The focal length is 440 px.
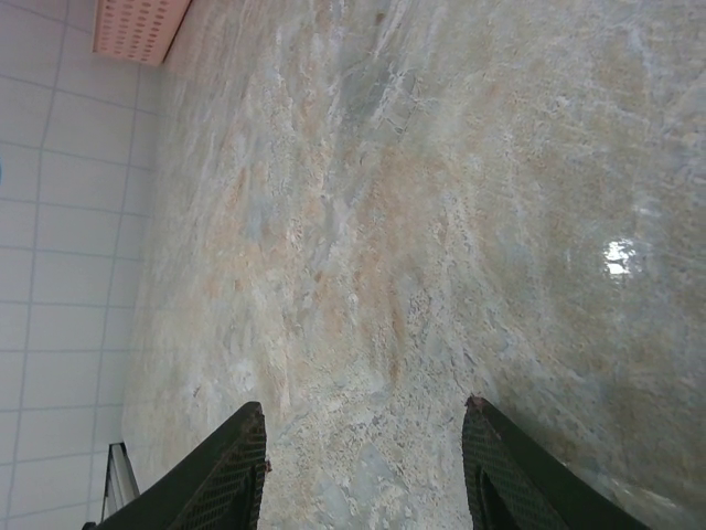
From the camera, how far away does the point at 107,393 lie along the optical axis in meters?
0.625

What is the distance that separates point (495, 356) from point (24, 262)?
2.194 ft

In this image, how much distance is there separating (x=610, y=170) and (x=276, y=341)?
0.490 feet

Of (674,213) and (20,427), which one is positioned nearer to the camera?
(674,213)

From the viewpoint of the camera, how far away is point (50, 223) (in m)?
0.583

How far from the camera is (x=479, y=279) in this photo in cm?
10.2

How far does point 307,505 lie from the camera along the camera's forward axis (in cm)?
15.6

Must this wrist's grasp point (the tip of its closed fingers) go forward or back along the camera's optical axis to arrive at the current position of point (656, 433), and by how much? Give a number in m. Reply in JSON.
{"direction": "back", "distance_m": 0.026}

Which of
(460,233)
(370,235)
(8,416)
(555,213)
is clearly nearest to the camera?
(555,213)

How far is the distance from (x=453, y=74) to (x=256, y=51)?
0.600 ft

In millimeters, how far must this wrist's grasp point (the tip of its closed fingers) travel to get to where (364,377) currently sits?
40

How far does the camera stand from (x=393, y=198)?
13.2 cm

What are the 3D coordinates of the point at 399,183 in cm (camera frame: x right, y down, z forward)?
(1.3, -2.5, 13.0)

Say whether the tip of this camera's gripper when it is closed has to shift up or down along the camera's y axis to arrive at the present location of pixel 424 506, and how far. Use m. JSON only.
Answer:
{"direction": "down", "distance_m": 0.026}

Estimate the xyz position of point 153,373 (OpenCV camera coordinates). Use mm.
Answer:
(-201, 106, 424)

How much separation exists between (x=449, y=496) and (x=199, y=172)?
31.3 cm

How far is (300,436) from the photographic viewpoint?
165mm

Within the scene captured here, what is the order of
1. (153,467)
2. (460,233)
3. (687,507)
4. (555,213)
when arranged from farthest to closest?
(153,467), (460,233), (555,213), (687,507)

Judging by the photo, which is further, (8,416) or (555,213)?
(8,416)

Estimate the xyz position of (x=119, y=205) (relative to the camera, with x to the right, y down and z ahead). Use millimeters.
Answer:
(-347, -88, 628)

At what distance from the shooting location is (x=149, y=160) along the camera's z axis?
647 millimetres

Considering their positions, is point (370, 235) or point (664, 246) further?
point (370, 235)

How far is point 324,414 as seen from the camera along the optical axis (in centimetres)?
15.2

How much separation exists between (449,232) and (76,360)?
2.166 feet

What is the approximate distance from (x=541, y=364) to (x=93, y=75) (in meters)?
0.722

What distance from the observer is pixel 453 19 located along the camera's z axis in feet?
0.384

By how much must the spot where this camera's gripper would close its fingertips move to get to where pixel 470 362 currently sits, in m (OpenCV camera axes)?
(0.025, -0.012, 0.007)
